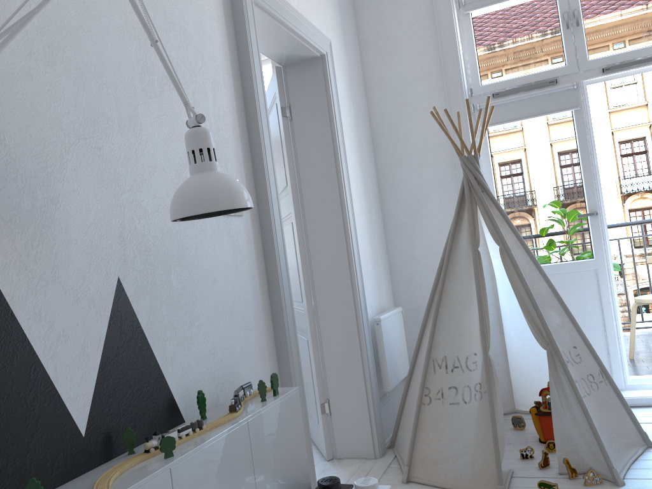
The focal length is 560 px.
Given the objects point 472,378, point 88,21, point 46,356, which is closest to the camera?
point 46,356

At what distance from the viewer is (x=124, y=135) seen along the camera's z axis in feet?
4.81

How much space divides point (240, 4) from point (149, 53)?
0.62 meters

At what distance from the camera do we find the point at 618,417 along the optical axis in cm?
253

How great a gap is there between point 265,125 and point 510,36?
206cm

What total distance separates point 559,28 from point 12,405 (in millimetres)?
3408

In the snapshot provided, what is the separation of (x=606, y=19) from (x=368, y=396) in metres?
2.53

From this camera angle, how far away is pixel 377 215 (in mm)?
3520

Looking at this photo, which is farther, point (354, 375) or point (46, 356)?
point (354, 375)

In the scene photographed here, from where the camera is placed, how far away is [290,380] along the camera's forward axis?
6.73 feet

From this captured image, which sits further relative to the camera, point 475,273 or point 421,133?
point 421,133

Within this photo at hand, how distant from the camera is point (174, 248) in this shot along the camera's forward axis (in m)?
1.60

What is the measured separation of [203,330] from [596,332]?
2544mm

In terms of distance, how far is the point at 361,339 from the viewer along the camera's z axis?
2845 millimetres

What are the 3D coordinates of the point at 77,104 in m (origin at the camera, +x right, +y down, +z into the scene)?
(-0.58, -0.34, 1.33)

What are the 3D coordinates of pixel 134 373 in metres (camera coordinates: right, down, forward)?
(-0.47, 0.30, 1.38)

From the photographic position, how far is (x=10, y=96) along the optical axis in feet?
3.81

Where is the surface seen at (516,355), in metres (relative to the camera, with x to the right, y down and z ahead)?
(1.04, 0.58, 3.08)

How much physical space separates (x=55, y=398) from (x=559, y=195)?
300 centimetres

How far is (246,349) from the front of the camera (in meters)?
1.88

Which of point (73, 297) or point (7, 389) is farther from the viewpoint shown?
point (73, 297)

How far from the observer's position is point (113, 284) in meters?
1.36

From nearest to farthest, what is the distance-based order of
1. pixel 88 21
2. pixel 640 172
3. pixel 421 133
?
pixel 88 21 < pixel 421 133 < pixel 640 172
